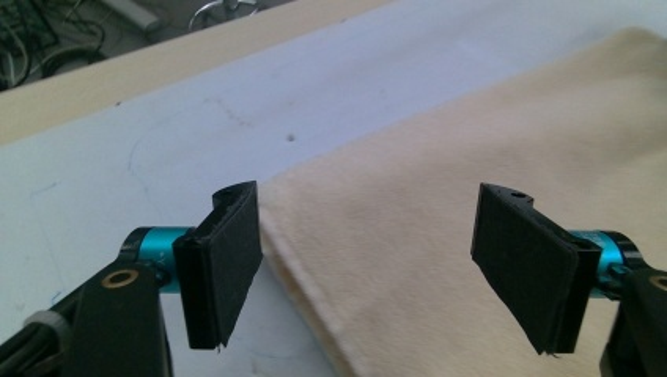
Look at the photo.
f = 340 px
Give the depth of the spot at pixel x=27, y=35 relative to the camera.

I'd estimate 111 centimetres.

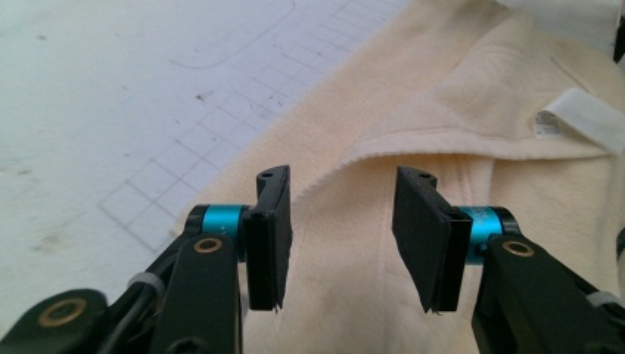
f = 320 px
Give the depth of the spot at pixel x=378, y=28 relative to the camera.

I'd estimate 30 centimetres.

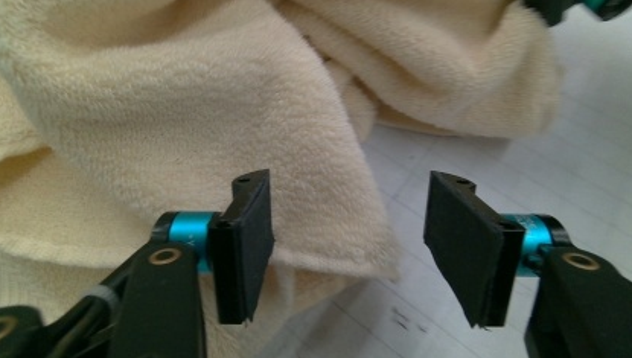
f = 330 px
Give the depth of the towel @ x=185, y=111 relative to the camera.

I'd estimate 12 centimetres.

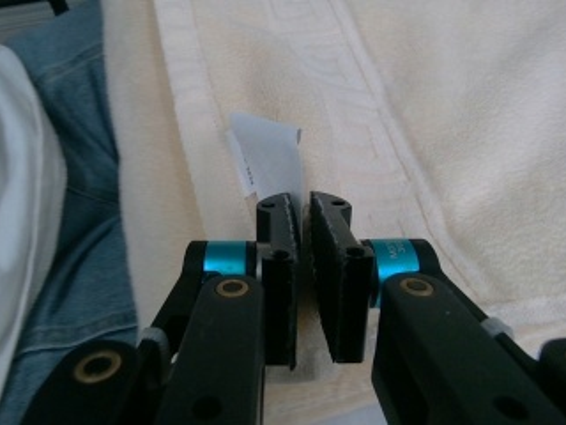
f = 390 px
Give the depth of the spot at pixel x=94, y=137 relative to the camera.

I'd estimate 29 centimetres.

